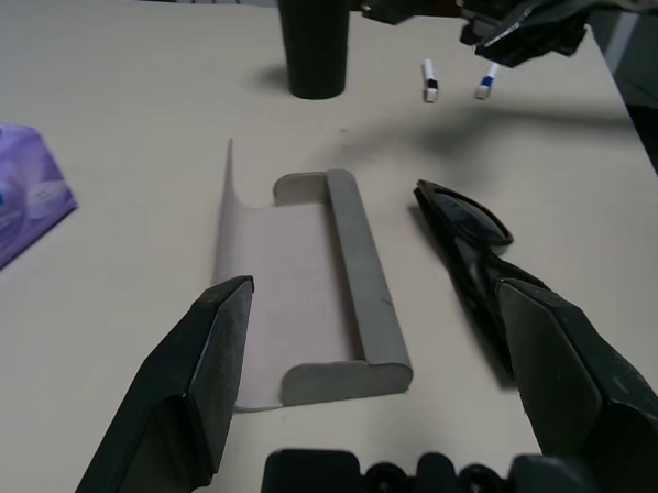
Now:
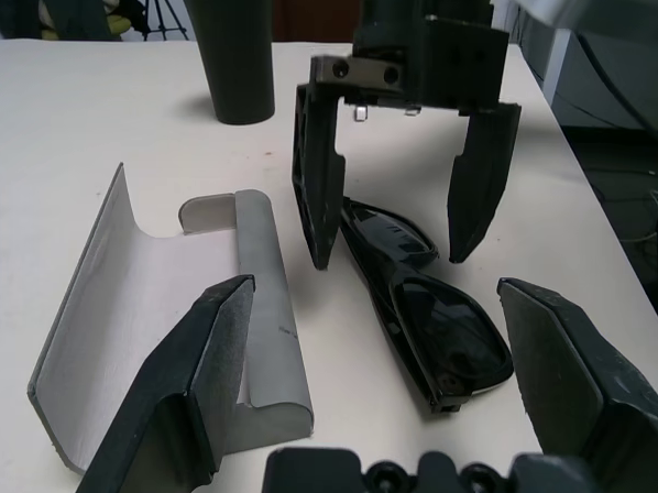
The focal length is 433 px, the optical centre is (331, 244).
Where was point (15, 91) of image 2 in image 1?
[96, 53]
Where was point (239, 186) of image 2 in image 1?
[324, 163]
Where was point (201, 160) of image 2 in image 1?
[281, 133]
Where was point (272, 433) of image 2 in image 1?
[376, 386]
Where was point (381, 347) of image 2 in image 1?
[463, 321]
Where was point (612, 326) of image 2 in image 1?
out of view
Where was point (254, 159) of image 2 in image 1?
[331, 135]
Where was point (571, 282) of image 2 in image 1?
[639, 276]
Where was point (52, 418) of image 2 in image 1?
hidden
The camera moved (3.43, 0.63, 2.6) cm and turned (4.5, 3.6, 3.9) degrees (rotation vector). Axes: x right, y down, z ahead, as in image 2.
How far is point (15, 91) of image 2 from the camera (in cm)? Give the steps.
In image 1: (96, 53)
Lens distortion: small
Corrected for the turn = (96, 53) rotated by (-4.5, -3.6, -3.9) degrees = (56, 103)
Parallax in x = 56 - 15 = 41 px
Pixels from centre = 56 - 331 = -275 px
Depth = (focal length × move right - pixels from centre × move ahead) / parallax = (433 × 3.43 - (-275) × 2.6) / 41 = (1485.19 - (-715)) / 41 = 2200.19 / 41 = 53.7 cm
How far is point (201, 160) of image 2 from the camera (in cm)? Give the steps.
In image 1: (281, 133)
Lens distortion: small
Corrected for the turn = (281, 133) rotated by (-4.5, -3.6, -3.9) degrees = (248, 172)
Parallax in x = 248 - 201 = 47 px
Pixels from centre = 248 - 331 = -83 px
Depth = (focal length × move right - pixels from centre × move ahead) / parallax = (433 × 3.43 - (-83) × 2.6) / 47 = (1485.19 - (-215.8)) / 47 = 1700.99 / 47 = 36.2 cm
